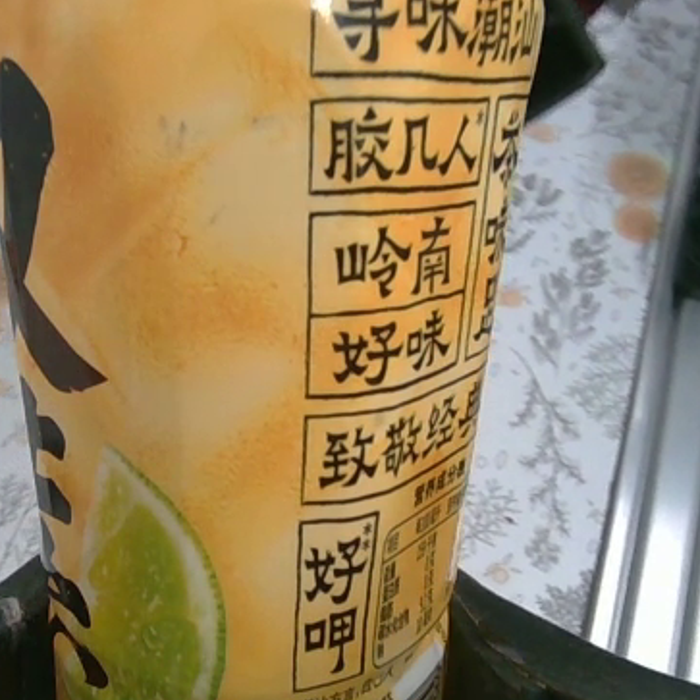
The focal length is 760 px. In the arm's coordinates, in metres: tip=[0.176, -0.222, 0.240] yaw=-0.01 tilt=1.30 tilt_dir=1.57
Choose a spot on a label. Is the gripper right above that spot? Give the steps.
Label: pixel (251, 182)
Spot straight below the gripper: (247, 544)
Error right in the picture ≈ 0.005 m
Error up in the picture ≈ -0.001 m
Picture right, in the arm's axes = (cos(yaw), sin(yaw)) = (cos(-0.01), sin(-0.01)) = (1.000, -0.010)
Picture up, in the arm's axes = (-sin(yaw), cos(yaw)) = (0.010, 1.000)
Move = error right × picture right + error up × picture up = 0.005 × (1.000, -0.010) + (-0.001) × (0.010, 1.000) = (0.005, -0.001) m
Goal = tip + move = (0.176, -0.222) + (0.005, -0.001) = (0.181, -0.223) m
Distance to move = √(0.005² + (-0.001)²) = 0.005 m
Lined up (within 0.02 m)? 0.005 < 0.02, so yes
